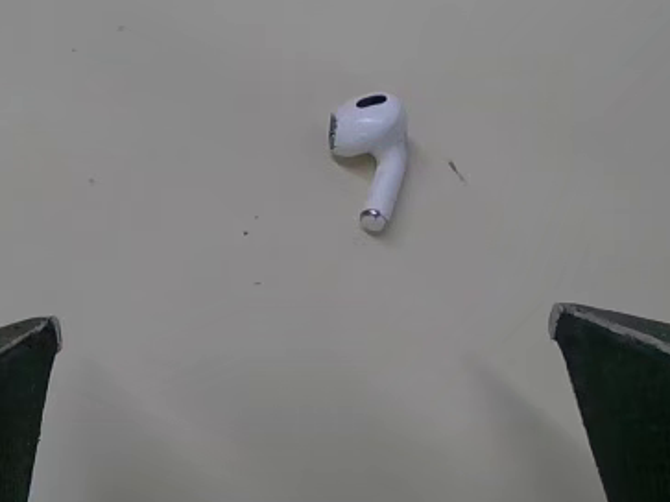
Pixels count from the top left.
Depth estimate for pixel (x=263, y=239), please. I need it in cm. 15.4cm.
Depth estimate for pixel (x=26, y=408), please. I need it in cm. 8.5cm.
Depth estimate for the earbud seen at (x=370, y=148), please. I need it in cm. 15.7cm.
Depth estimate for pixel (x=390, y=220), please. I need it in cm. 16.3cm.
